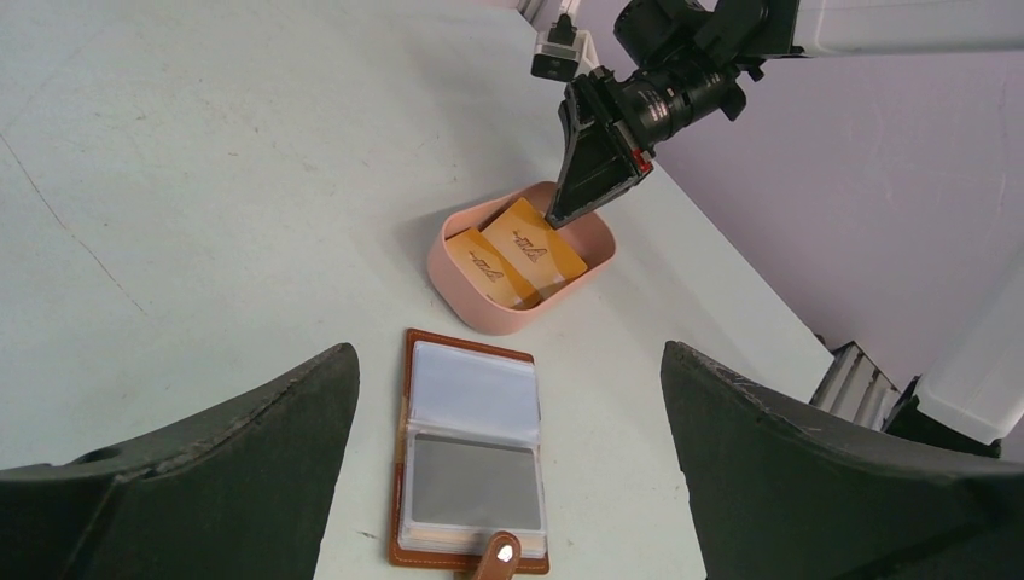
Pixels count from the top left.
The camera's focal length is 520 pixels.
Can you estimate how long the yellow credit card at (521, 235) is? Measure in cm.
It's 8.1 cm long.
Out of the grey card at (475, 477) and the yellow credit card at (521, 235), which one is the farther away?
The yellow credit card is the farther one.
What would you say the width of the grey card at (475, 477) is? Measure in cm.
Just about 5.0 cm.
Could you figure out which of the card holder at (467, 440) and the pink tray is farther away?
My answer is the pink tray.
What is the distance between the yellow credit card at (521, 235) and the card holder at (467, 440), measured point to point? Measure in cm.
About 18.5 cm, straight-line.
